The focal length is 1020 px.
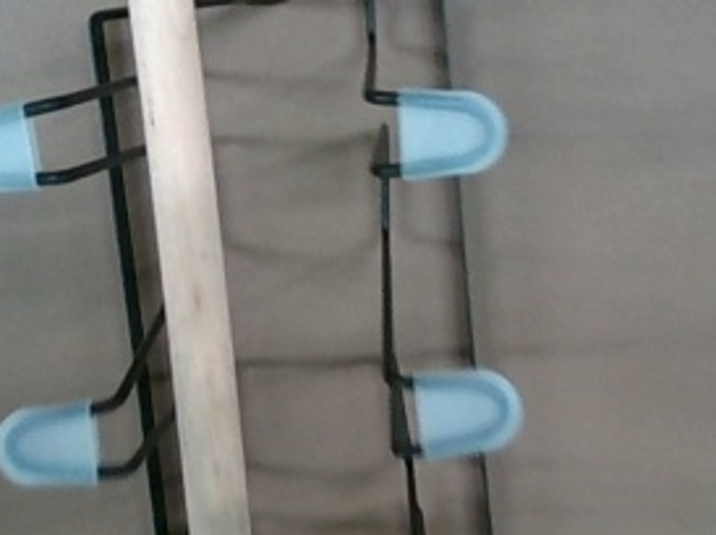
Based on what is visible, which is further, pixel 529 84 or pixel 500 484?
pixel 500 484

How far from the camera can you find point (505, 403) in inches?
9.71

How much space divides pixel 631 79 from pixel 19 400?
27.0 cm

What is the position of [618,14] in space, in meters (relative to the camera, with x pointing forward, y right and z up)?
(0.368, 0.096, 0.094)

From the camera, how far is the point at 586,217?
1.258 feet

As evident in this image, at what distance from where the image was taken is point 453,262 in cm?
39.0

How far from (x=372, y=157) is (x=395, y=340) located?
2.83 inches

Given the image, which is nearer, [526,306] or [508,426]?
[508,426]

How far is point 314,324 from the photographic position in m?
0.398

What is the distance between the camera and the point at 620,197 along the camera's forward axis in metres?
0.381

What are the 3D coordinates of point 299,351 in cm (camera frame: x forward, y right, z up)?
(40.0, -2.3, -3.2)

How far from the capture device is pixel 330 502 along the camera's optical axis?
411mm

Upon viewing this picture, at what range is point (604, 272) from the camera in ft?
1.270

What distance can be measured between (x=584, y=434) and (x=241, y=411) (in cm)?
13.5

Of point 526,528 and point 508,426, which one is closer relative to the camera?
point 508,426

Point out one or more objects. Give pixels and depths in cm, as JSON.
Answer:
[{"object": "black cup holder", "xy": [286, 319], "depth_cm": 39.8}, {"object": "rod", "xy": [199, 348], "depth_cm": 21.0}]

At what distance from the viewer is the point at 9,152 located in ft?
0.765

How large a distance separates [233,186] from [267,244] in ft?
0.084
